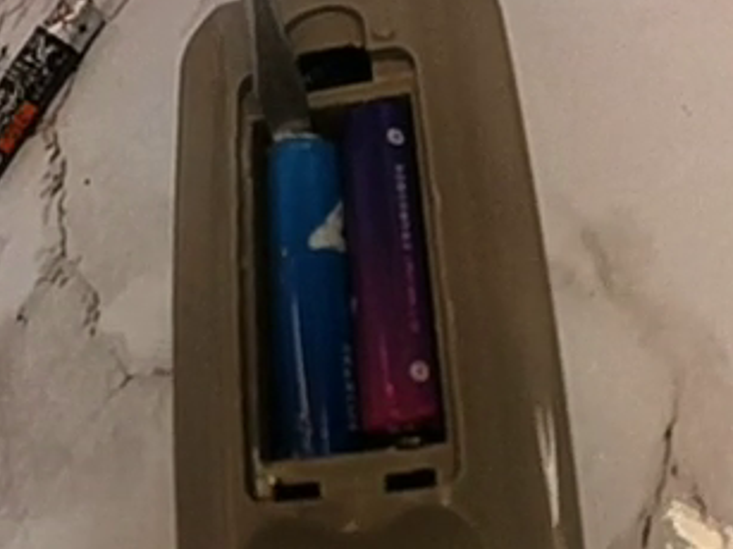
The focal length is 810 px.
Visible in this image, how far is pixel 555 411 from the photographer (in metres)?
0.089

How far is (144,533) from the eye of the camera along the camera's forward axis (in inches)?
4.58

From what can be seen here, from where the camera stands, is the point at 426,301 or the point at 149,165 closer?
the point at 426,301

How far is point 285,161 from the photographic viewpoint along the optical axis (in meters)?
0.104

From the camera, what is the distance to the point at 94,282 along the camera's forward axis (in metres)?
0.132

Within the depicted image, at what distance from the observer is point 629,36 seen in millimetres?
119

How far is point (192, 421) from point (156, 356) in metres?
0.032

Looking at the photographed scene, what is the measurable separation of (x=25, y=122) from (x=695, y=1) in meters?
0.121

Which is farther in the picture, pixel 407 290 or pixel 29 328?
pixel 29 328

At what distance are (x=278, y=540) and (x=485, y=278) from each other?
39 millimetres

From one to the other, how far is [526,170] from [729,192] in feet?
0.105

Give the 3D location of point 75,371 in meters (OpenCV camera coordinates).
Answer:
(-0.049, 0.015, 0.129)

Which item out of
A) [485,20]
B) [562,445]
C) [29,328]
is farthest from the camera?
[29,328]

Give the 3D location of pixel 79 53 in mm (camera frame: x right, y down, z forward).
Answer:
(-56, -44, 148)

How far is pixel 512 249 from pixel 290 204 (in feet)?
0.093

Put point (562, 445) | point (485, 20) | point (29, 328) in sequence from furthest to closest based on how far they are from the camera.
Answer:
point (29, 328)
point (485, 20)
point (562, 445)

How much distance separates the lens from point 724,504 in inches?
3.73

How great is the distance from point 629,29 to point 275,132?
5.8cm

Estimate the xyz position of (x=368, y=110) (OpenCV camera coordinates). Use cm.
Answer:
(0.0, -2.2, 10.5)

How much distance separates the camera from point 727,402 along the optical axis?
0.324ft

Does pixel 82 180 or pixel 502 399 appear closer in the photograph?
pixel 502 399

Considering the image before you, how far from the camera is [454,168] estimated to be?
10.0 centimetres

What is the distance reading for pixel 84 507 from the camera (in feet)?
0.395
